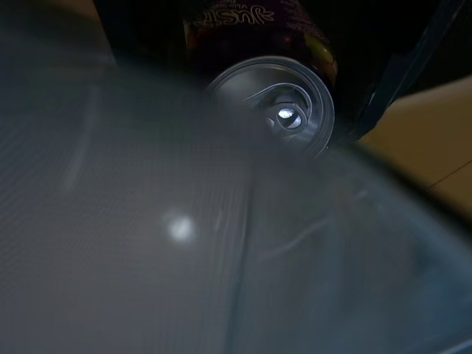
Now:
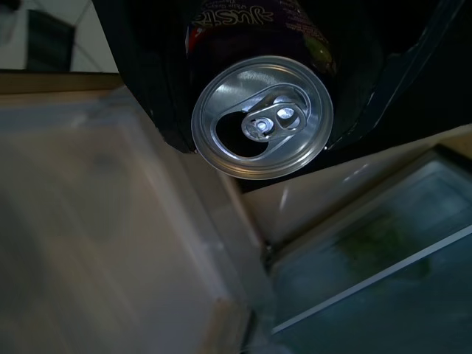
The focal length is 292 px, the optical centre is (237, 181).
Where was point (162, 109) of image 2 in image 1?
on the gripper
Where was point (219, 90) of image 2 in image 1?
moved
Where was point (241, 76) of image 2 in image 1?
moved
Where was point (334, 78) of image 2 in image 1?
on the gripper
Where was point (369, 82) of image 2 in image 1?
on the gripper
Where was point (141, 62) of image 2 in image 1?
on the gripper
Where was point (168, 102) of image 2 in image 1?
on the gripper
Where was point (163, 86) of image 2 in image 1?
on the gripper
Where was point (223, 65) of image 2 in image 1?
on the gripper
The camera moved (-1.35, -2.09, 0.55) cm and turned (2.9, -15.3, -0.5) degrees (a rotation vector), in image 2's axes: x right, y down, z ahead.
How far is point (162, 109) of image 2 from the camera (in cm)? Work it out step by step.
Match in image 1: it moves with the camera, so can't triangulate
Depth by eye ≈ 7.2 cm
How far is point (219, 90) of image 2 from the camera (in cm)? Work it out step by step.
Match in image 1: it moved, so can't triangulate
Depth by eye ≈ 7.5 cm
